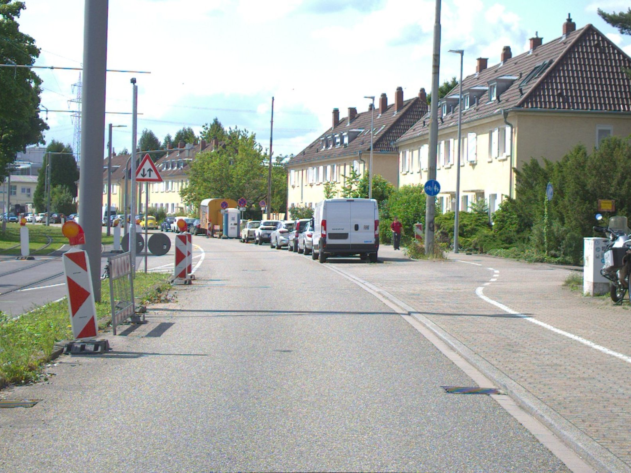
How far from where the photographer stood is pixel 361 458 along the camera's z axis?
8.57m

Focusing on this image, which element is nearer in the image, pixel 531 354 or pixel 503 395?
pixel 503 395

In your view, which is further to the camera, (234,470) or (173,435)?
(173,435)

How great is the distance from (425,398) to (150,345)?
241 inches

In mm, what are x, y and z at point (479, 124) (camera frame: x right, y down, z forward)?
(7973, -5409, 65552)

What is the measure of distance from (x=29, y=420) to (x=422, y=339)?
7.54m

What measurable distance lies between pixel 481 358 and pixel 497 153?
49065 millimetres

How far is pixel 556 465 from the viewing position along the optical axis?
27.8 feet

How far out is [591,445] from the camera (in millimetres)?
8999

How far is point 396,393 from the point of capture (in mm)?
11719

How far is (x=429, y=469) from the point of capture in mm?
8283

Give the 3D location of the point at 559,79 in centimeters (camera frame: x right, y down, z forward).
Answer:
(1050, -672, 5827)

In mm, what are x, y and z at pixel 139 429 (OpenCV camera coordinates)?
(-1284, 1398, 9834)

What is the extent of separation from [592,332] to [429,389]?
21.8ft

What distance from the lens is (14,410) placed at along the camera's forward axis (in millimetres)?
11093

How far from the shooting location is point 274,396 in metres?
11.5

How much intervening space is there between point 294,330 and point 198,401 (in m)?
7.32

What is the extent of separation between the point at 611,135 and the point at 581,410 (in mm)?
48722

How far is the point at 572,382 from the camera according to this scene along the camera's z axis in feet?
41.2

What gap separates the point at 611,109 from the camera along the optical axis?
5781cm

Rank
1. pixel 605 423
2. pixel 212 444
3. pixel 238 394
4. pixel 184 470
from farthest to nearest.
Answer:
pixel 238 394 > pixel 605 423 > pixel 212 444 > pixel 184 470

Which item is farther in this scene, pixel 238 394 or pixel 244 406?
pixel 238 394

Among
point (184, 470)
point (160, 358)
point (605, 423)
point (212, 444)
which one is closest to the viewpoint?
point (184, 470)
